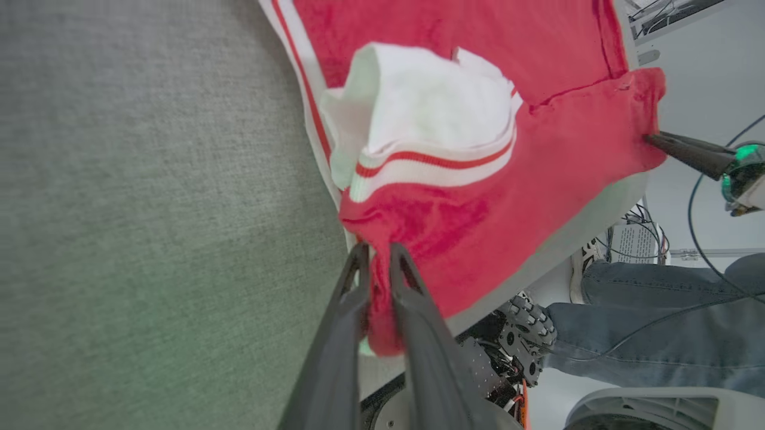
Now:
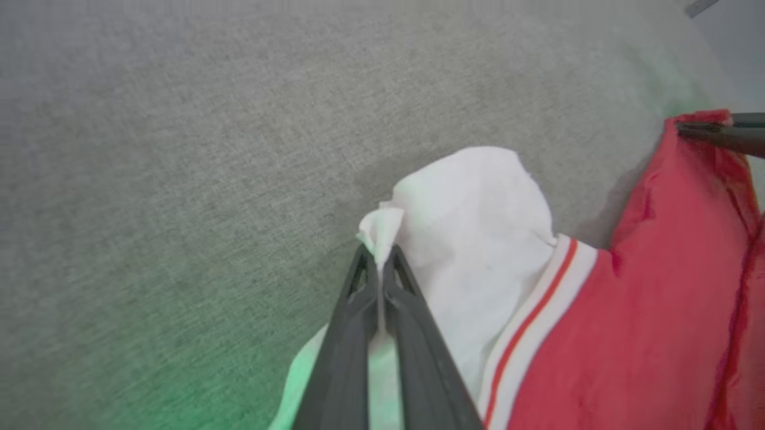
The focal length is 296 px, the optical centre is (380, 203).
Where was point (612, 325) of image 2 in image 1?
out of view
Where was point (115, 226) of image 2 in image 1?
out of view
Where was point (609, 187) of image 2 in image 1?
out of view
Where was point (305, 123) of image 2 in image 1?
out of view
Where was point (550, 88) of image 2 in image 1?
out of view
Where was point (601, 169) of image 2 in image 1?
out of view
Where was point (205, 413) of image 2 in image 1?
out of view
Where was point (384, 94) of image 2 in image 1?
out of view
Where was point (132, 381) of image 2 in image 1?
out of view
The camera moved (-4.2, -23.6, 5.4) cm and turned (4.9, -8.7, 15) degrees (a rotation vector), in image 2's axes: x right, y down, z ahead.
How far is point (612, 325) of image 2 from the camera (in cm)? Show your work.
Same point in image 1: out of view, so can't triangulate
Depth ≈ 14.8 cm
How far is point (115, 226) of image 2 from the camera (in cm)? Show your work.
Same point in image 1: out of view, so can't triangulate
Depth ≈ 11.0 cm
